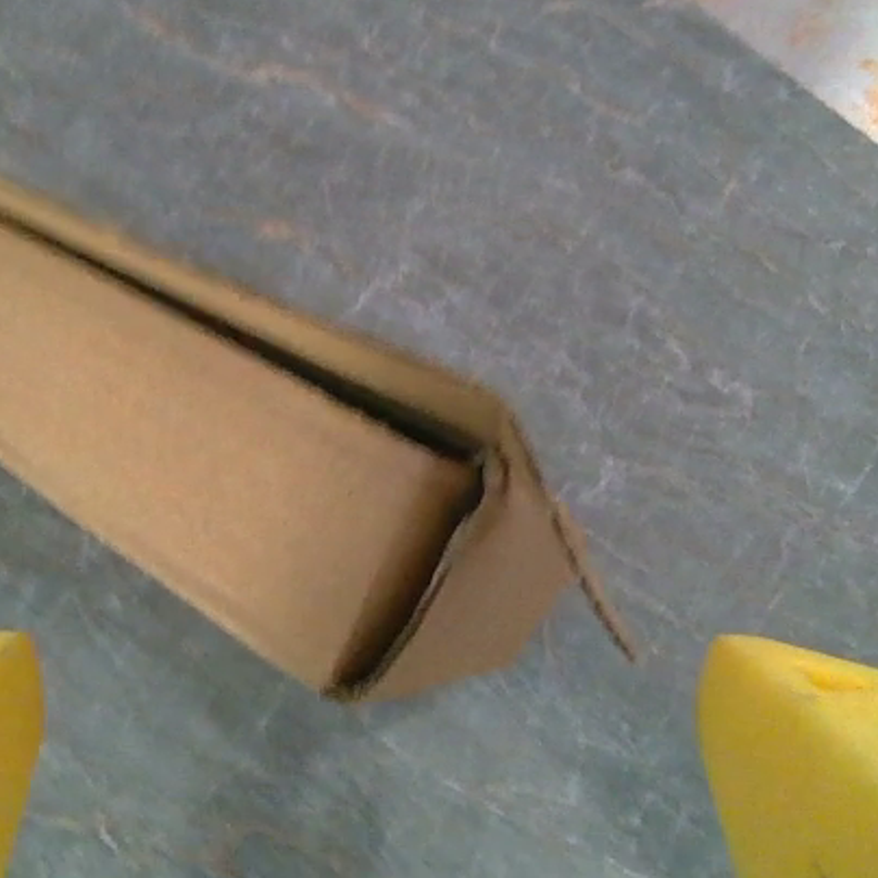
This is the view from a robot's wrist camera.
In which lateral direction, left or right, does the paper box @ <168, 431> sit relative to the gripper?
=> left
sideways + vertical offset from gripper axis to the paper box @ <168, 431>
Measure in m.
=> left 0.043 and down 0.021
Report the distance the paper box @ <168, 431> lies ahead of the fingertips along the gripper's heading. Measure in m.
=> 0.086
